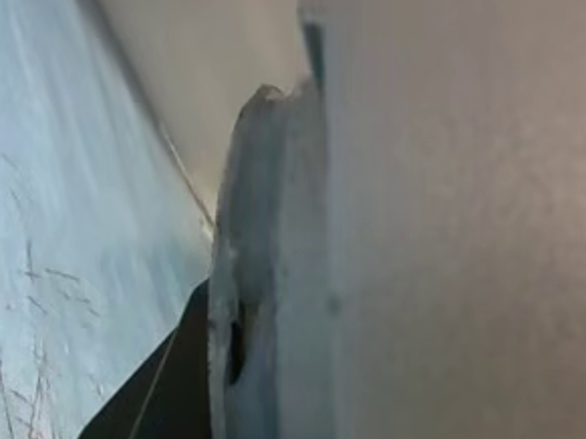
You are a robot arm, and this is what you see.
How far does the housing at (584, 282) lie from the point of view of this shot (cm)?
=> 5.4
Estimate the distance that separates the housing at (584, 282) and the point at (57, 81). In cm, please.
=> 42.4
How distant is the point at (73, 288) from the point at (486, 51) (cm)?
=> 29.6
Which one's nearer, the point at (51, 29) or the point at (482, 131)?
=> point at (482, 131)
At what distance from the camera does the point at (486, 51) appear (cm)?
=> 6.0
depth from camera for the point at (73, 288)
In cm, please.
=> 33.5
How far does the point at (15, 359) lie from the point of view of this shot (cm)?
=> 24.4
